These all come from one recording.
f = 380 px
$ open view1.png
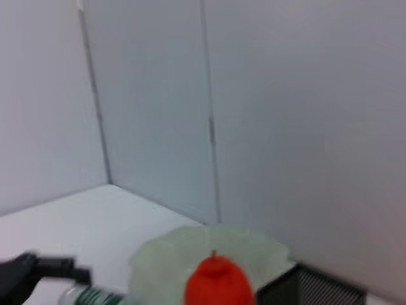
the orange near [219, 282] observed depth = 46.0 centimetres
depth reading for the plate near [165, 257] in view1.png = 56.0 centimetres
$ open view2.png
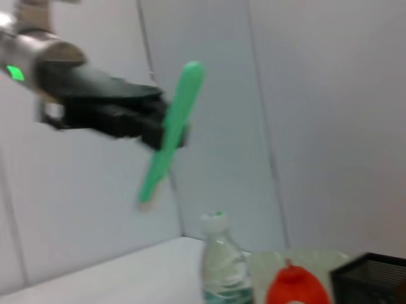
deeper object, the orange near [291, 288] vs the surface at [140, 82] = the surface at [140, 82]
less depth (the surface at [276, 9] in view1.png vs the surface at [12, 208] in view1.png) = the surface at [276, 9] in view1.png
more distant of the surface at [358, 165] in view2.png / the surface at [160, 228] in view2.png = the surface at [160, 228] in view2.png
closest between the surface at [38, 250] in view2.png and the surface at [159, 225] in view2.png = the surface at [38, 250] in view2.png
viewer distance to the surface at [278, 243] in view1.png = 54.0 centimetres
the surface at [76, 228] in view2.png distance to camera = 91.7 centimetres
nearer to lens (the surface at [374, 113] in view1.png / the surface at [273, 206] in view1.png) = the surface at [374, 113] in view1.png
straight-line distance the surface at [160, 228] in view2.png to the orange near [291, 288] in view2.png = 57.7 centimetres
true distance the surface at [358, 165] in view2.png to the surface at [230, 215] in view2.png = 35.9 centimetres
